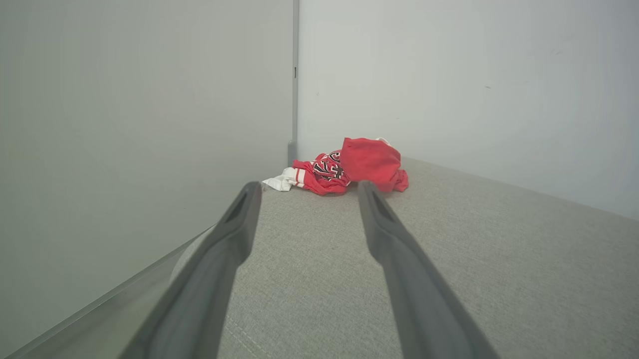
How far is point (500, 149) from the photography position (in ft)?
2.048

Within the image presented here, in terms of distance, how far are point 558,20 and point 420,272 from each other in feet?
2.400

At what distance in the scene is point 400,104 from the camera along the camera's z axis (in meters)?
0.740

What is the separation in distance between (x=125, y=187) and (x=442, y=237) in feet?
2.156

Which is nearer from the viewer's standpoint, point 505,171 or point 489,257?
point 489,257

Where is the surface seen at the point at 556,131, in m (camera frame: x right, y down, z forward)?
(0.560, -0.094, 0.545)

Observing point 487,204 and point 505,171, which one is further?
point 505,171

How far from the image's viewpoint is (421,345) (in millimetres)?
51

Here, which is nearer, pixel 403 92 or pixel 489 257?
pixel 489 257

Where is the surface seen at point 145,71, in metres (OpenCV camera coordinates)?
(-0.376, -0.219, 0.517)

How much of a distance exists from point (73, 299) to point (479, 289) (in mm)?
792

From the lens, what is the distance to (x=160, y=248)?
26.71 inches

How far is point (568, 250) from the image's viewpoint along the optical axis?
0.953ft

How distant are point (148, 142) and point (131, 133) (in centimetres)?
4.3

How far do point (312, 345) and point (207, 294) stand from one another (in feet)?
0.655

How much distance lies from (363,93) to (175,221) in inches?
27.30

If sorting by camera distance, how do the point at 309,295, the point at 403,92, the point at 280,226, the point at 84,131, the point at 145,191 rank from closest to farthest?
the point at 309,295 < the point at 280,226 < the point at 84,131 < the point at 145,191 < the point at 403,92

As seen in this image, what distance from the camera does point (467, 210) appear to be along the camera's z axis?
1.205 ft

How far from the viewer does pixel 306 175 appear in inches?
17.20

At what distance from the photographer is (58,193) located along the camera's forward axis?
1.478ft

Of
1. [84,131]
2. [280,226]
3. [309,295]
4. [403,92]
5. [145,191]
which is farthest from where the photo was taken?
[403,92]

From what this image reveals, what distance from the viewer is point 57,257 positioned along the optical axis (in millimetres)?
474

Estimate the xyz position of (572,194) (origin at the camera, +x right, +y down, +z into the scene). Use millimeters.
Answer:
(622, 56, 562)
